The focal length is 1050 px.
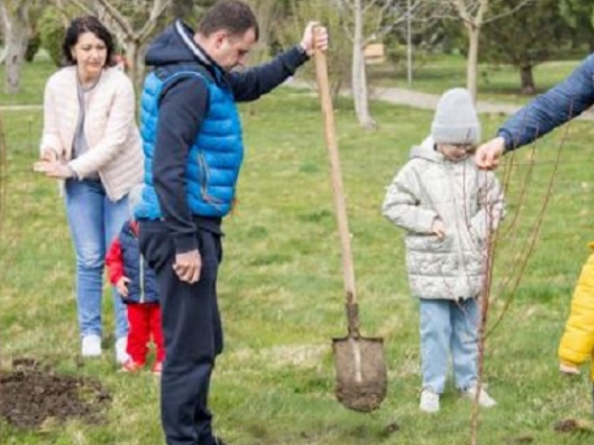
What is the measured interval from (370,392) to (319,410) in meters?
0.70

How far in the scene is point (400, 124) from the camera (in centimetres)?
2253

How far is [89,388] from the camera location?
19.2 feet

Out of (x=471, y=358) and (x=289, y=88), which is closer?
(x=471, y=358)

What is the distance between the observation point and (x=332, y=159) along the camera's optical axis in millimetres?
4803

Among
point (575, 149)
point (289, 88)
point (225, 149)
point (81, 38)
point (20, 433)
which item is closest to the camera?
point (225, 149)

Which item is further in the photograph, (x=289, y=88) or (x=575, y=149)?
(x=289, y=88)

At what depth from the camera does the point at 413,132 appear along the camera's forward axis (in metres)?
20.5

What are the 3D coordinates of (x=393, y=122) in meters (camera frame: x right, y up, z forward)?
(2.15, 2.24, 23.36)

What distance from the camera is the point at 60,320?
7.51 metres

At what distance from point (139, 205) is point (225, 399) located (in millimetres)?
1580

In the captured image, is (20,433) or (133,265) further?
(133,265)

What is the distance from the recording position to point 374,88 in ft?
100

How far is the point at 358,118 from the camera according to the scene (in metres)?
22.2

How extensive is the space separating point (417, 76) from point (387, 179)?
28.3 metres

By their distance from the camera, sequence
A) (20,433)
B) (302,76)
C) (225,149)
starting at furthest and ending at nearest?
(302,76)
(20,433)
(225,149)

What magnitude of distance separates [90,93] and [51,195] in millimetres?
7209

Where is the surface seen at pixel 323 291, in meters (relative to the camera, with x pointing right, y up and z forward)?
(0.21, -0.54, 8.30)

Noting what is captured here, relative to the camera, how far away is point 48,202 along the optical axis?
12742 mm

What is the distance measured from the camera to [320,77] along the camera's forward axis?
475 centimetres

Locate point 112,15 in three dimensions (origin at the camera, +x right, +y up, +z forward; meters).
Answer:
(-2.31, 2.61, 13.35)

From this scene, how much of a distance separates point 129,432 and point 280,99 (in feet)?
90.7

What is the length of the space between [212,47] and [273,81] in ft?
2.23
